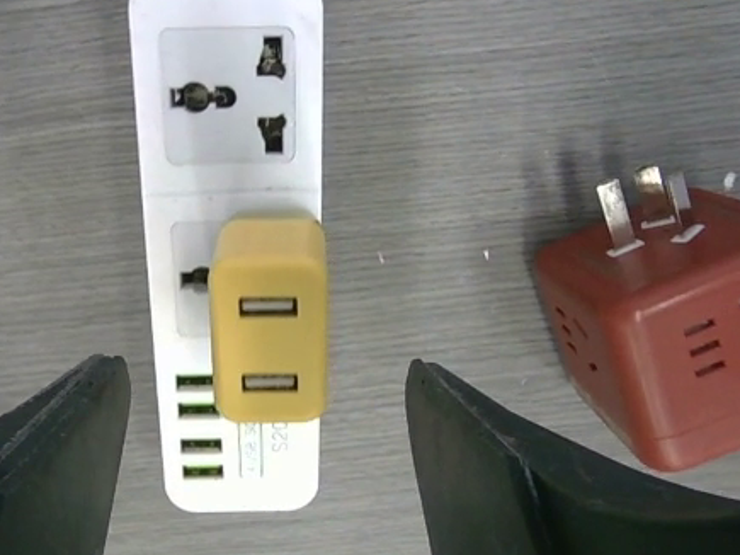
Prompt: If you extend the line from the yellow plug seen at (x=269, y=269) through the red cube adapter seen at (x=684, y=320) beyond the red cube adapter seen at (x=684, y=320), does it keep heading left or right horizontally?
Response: Right.

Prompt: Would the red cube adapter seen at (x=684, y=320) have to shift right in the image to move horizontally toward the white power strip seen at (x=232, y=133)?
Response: No.

